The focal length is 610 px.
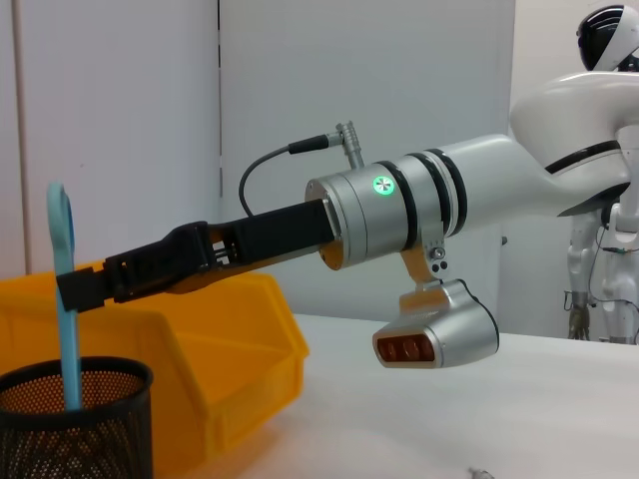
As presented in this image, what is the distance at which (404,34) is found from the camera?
30.76 inches

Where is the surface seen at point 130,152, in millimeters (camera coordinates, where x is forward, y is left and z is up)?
(669, 200, 98)

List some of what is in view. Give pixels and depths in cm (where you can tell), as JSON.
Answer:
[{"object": "mesh cup", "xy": [76, 418]}, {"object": "scissors", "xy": [70, 349], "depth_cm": 32.2}]

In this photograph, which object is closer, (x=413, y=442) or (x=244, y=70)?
(x=413, y=442)

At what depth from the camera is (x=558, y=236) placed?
2397 mm

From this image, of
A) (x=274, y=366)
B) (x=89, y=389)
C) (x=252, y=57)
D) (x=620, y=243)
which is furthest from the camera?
(x=620, y=243)

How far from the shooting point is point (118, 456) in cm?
29.8

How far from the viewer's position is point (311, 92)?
32.86 inches

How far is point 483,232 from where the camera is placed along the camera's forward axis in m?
0.79

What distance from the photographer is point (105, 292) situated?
324mm

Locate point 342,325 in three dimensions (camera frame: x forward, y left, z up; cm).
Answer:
(79.4, -3.9, -11.0)

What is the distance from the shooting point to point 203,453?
0.39 m

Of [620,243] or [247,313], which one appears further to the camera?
[620,243]

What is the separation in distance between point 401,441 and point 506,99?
470 millimetres

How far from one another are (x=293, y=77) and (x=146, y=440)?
62.1 centimetres

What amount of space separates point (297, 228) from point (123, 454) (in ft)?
0.48

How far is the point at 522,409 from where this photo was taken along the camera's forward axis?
0.54m

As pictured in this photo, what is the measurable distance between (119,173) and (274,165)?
0.881ft
